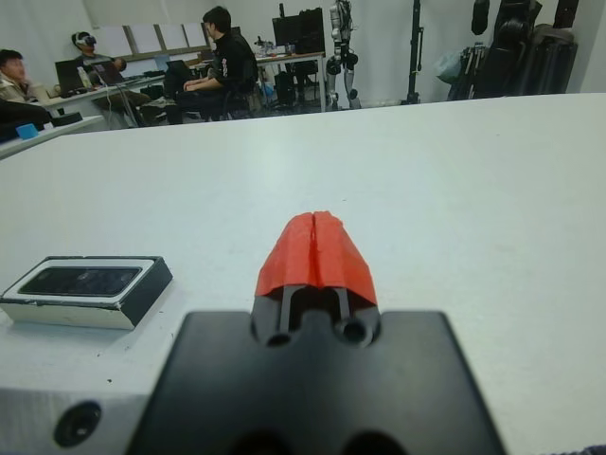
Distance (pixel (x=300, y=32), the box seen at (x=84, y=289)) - 3508 millimetres
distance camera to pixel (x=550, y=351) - 137 millimetres
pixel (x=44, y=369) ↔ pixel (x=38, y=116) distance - 1421 millimetres
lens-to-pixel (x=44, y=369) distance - 159 millimetres
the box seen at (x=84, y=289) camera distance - 184 millimetres
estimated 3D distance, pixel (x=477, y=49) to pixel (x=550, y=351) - 2681 millimetres
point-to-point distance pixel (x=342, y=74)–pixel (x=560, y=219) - 3001 millimetres
